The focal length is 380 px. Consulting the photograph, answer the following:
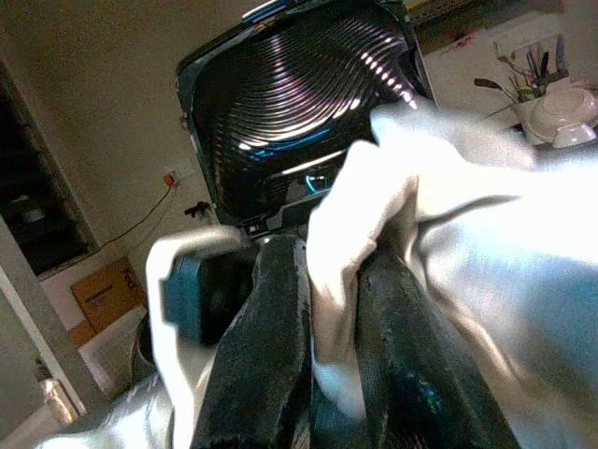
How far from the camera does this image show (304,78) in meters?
0.70

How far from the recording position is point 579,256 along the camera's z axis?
2.87 inches

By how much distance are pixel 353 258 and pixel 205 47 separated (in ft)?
2.54

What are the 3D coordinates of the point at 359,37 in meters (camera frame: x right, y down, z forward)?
(0.109, -0.322, 0.662)

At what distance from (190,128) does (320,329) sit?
2.593 ft

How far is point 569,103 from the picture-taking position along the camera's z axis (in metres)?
1.04

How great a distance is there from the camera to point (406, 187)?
3.40 inches

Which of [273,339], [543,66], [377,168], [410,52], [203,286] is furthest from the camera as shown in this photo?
[543,66]

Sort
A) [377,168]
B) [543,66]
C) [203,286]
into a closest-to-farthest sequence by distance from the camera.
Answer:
[377,168] < [203,286] < [543,66]

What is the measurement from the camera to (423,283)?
3.72 inches

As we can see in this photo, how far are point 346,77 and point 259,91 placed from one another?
0.17 m

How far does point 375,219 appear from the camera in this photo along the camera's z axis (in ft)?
0.26

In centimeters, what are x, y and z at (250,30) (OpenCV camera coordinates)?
(-8.7, -35.7, 70.6)

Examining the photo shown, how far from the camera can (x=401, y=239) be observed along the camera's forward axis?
0.302ft

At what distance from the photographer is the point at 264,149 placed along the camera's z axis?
75.5cm

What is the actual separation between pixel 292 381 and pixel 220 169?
0.78 metres

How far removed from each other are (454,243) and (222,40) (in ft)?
2.46

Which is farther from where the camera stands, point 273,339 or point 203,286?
point 203,286

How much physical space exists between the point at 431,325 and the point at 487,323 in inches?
1.23

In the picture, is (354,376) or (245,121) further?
(245,121)

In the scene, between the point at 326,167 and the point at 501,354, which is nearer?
the point at 501,354

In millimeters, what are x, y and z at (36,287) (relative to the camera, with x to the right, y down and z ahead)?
(-407, 104, 588)

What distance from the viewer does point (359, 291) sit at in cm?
7.8
